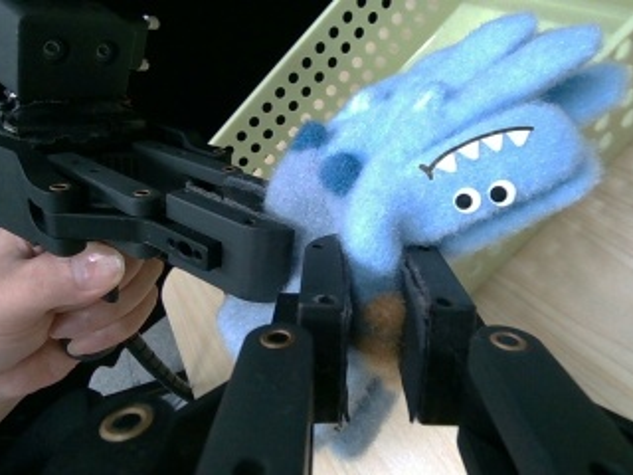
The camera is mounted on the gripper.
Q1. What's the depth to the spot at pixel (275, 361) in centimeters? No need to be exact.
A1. 6

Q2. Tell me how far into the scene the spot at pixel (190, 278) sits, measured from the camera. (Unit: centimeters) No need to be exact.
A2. 42

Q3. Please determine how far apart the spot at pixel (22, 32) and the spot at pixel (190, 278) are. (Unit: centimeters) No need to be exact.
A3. 30

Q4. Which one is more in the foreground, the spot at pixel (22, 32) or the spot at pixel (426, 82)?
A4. spot at pixel (426, 82)

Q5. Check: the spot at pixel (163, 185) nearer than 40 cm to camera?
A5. yes

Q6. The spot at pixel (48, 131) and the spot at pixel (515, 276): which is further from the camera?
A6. spot at pixel (515, 276)

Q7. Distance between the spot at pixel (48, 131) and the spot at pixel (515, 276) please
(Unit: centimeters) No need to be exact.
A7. 23

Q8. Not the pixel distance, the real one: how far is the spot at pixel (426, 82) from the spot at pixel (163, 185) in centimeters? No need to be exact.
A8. 12

